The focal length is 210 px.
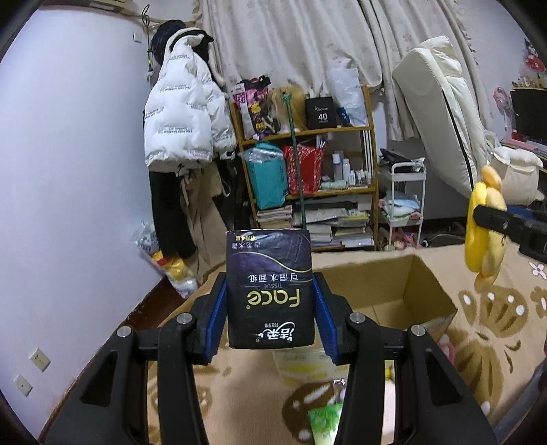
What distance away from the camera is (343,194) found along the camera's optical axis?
3.537 ft

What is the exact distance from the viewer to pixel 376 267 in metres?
0.32

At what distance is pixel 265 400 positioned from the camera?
22.9 cm

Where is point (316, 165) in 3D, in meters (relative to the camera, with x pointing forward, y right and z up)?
(1.030, 0.234, 0.293)

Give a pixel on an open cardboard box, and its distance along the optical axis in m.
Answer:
[410,294], 0.309 m

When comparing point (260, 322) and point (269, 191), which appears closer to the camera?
point (260, 322)

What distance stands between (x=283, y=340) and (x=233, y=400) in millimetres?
262

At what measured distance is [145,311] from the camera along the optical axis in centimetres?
100.0

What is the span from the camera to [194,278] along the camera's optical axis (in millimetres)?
1128

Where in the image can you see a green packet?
[325, 418]

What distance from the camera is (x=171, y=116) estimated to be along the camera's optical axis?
668mm

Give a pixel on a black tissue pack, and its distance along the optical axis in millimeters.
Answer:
(270,288), 100 millimeters

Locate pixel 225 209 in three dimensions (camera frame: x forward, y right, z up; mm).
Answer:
(1192, -256, 81)

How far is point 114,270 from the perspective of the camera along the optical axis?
85.8cm

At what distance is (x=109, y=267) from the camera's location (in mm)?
830

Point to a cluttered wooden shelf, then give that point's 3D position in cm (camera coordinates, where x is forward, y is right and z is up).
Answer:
[308, 164], at (102.3, 19.0, 29.5)

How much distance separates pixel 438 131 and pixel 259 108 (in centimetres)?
88.6

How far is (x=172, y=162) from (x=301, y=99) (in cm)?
70.3

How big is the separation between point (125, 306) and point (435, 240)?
1.95 metres

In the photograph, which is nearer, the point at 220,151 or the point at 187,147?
the point at 187,147

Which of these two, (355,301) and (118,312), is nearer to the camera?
(355,301)
